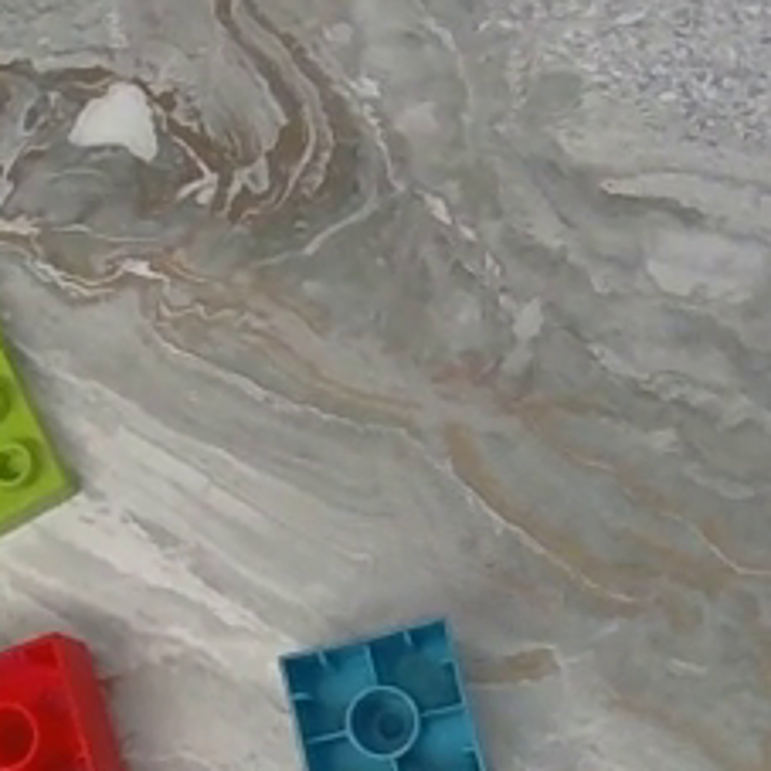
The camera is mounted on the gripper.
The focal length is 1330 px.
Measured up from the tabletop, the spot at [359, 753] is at 0.6 in.
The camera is 10.4 in above the tabletop.
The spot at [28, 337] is 0.0 in above the tabletop.
